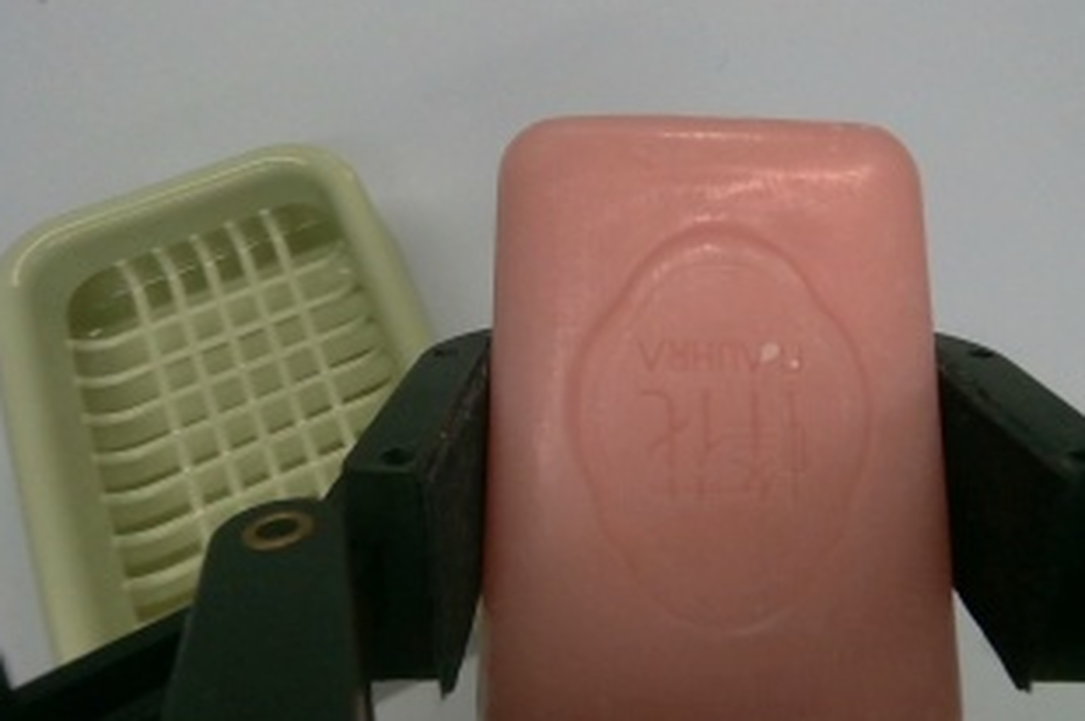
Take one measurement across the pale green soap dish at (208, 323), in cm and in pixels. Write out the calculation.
Physical size ≈ 8.7 cm
Opposite edges: (15, 454), (422, 316)
Size in pixels = √((422 − 15)² + (454 − 316)²) = 430 px
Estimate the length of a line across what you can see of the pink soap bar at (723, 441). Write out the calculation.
Physical size ≈ 4.7 cm
Opposite edges: (491, 441), (936, 441)
Size in pixels = 936 − 491 = 445 px
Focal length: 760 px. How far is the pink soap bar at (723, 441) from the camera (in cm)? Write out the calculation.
Depth = focal length × physical size ÷ size in pixels = 760 × 4.7 ÷ 445 = 8.0 cm
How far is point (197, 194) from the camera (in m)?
0.180
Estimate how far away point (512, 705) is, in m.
0.074
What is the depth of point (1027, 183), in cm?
22.9
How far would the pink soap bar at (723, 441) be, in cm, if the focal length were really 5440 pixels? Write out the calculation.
Depth = focal length × physical size ÷ size in pixels = 5440 × 4.7 ÷ 445 = 57.5 cm
